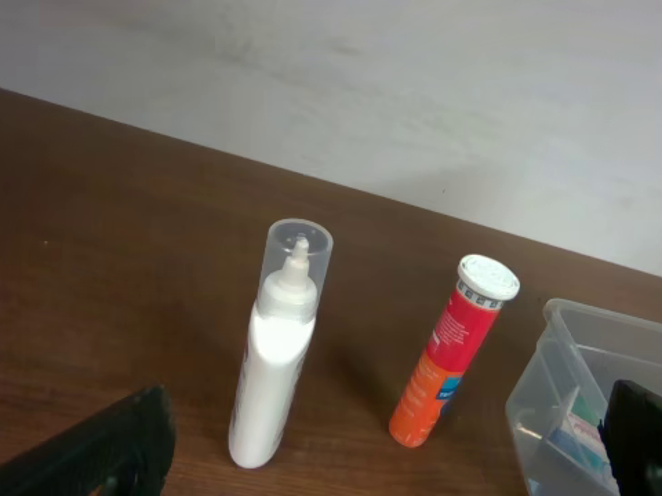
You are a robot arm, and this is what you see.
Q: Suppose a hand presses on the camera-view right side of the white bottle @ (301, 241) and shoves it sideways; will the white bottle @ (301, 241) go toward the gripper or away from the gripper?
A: away from the gripper
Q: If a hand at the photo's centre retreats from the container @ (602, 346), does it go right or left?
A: left
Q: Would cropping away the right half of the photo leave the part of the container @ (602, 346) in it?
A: no
